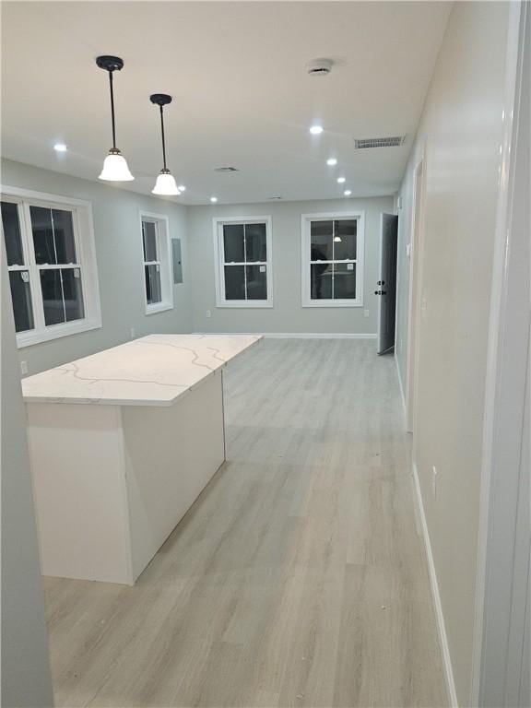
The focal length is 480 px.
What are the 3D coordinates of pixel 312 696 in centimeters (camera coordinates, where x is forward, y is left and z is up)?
(164, -16, -116)

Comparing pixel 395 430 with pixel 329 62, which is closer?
pixel 329 62

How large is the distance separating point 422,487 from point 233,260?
6.79 m

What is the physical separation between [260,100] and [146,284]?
4890 millimetres

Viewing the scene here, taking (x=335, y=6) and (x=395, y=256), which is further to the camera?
(x=395, y=256)

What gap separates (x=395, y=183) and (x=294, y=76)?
4.27 m

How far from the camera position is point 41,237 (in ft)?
17.2

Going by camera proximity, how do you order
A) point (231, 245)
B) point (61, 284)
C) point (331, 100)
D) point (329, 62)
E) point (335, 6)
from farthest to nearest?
point (231, 245) > point (61, 284) > point (331, 100) > point (329, 62) > point (335, 6)

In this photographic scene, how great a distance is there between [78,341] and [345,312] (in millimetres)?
4558

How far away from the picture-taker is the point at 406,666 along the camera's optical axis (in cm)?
174

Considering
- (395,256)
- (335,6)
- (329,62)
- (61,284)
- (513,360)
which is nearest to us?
(513,360)

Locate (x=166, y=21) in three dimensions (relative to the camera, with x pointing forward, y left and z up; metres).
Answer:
(2.02, 0.41, 1.39)

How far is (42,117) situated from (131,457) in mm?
2543

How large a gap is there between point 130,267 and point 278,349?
8.39ft

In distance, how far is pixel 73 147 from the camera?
4.14 m

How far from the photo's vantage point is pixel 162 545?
8.27ft

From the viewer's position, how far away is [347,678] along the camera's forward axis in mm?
1701

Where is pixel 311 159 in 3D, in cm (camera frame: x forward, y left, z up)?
(479, -45, 193)

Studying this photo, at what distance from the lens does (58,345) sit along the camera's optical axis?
5340 mm

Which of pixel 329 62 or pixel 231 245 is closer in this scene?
pixel 329 62

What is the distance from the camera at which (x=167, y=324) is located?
8094 mm

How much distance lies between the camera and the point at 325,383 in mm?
5680

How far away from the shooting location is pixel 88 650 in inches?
72.7
